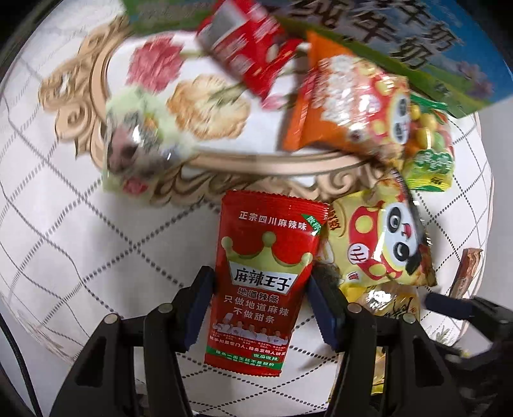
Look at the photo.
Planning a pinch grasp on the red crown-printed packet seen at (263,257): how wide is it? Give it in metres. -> about 0.050 meters
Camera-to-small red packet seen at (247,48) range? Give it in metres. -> about 0.080 meters
